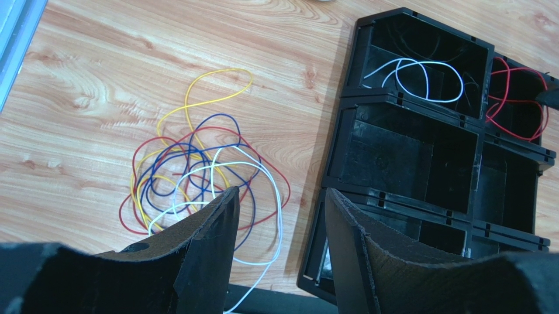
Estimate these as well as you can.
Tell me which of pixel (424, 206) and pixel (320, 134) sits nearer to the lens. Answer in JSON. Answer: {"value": "pixel (424, 206)"}
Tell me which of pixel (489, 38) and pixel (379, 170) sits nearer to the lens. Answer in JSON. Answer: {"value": "pixel (379, 170)"}
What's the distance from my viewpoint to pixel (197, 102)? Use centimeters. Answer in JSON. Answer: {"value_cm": 35.1}
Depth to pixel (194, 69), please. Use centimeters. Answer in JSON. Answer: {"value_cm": 35.4}
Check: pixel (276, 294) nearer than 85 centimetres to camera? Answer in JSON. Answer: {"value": true}
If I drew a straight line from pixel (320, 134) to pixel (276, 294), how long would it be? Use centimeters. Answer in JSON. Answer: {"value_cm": 21.5}
